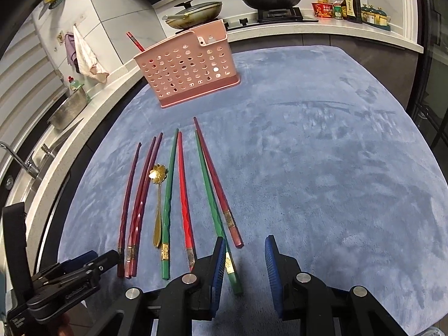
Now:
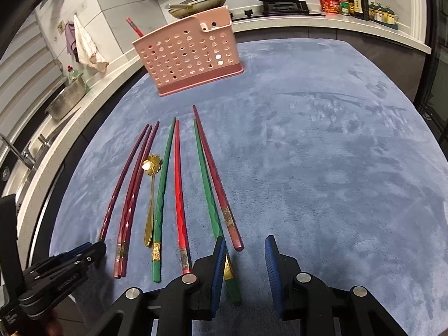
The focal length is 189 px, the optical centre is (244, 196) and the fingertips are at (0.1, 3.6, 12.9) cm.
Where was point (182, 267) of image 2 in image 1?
[189, 264]
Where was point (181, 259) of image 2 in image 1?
[188, 257]
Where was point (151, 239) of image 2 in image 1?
[160, 241]
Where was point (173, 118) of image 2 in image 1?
[175, 129]
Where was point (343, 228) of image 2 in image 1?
[332, 226]
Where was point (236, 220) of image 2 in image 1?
[236, 221]
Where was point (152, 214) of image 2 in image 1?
[160, 218]
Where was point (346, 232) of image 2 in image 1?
[335, 229]
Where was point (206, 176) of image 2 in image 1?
[208, 183]
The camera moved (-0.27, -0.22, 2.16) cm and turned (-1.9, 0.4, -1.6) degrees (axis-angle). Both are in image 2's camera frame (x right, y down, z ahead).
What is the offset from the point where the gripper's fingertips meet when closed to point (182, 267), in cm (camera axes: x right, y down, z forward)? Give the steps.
In image 1: (189, 264)
Lens distortion: small
Corrected for the turn = (189, 264) rotated by (1.9, -0.4, 1.6) degrees = (186, 256)
Disparity in y = 256 - 267 = -11 px
Pixels from centre = 256 - 196 = 60 px
Depth = (focal length * move down - pixels from centre * move ahead) / disparity = (189 * (-0.22) - 60 * 2.16) / (-11) = (-41.58 - 129.6) / (-11) = -171.18 / (-11) = 15.6 cm
Right of the camera ≈ -5.6 cm
Down from the camera ≈ 6.4 cm
Offset = (right, down, depth) - fingertips = (-5.6, 6.4, 15.6) - (0.1, 3.6, 12.9) = (-5.7, 2.8, 2.7) cm
Between the fingers? no
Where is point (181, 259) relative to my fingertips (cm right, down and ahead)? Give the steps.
In image 1: (188, 257)
Lens distortion: small
Corrected for the turn = (188, 257) rotated by (1.9, -0.4, 1.6) degrees = (186, 249)
Disparity in y = 249 - 259 = -10 px
Pixels from centre = 249 - 196 = 53 px
Depth = (focal length * move down - pixels from centre * move ahead) / disparity = (189 * (-0.22) - 53 * 2.16) / (-10) = (-41.58 - 114.48) / (-10) = -156.06 / (-10) = 15.6 cm
Right of the camera ≈ -5.6 cm
Down from the camera ≈ 5.6 cm
Offset = (right, down, depth) - fingertips = (-5.6, 5.6, 15.6) - (0.1, 3.6, 12.9) = (-5.7, 2.0, 2.7) cm
Between the fingers? no
